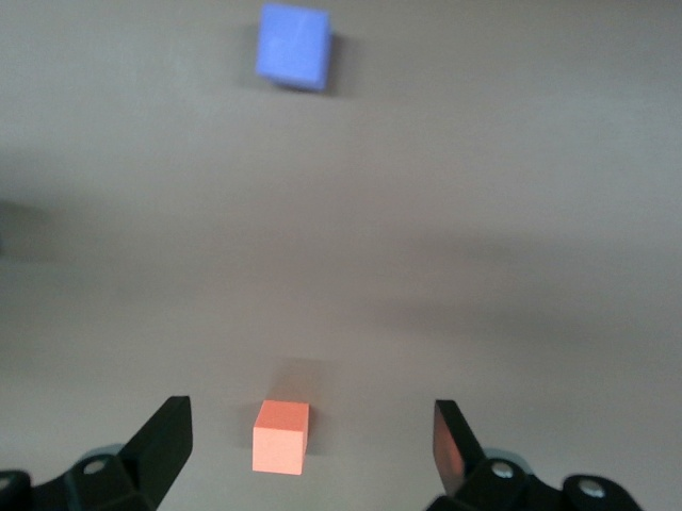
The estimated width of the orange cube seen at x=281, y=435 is 66 mm.
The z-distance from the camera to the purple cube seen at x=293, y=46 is 379 mm.
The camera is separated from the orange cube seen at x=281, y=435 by 496 mm.
